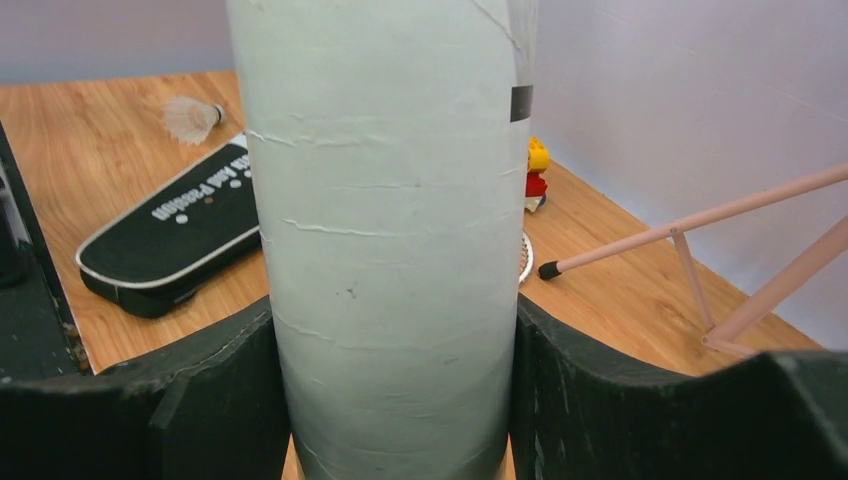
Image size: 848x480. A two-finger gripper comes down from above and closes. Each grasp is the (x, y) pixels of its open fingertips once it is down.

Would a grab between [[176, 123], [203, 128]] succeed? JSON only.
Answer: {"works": false, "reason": "too_narrow"}

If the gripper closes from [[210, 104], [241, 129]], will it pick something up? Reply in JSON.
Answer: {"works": false, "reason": "slips"}

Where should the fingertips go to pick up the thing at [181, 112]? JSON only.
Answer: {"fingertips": [[154, 119], [224, 131]]}

